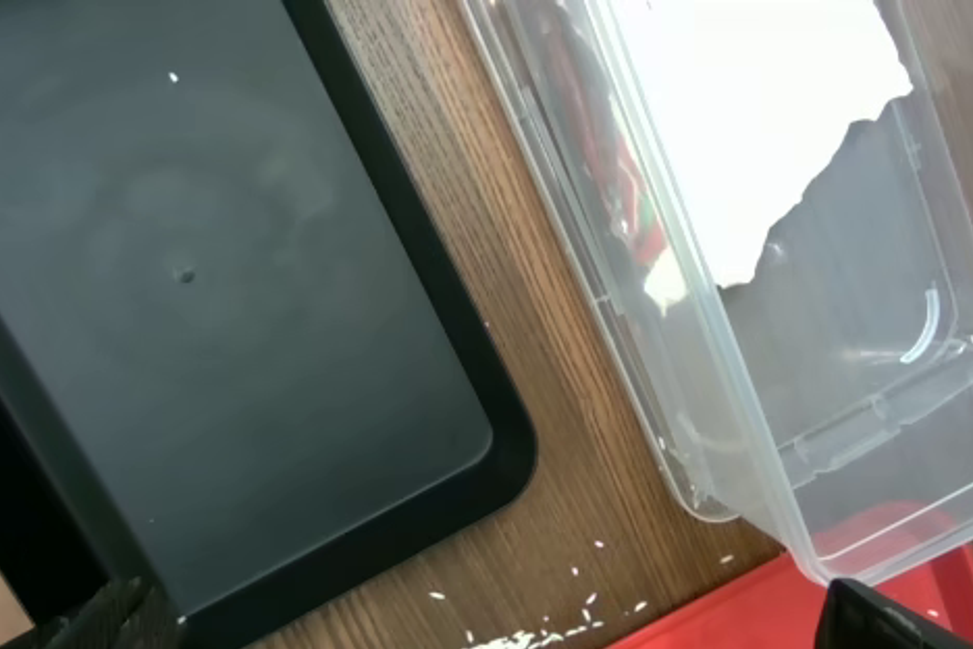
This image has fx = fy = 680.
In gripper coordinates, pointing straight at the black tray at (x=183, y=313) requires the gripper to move down.
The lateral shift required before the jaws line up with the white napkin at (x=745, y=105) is 10.6 cm to the right.
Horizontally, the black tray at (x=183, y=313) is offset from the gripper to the left.
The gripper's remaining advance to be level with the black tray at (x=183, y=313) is 18.2 cm.
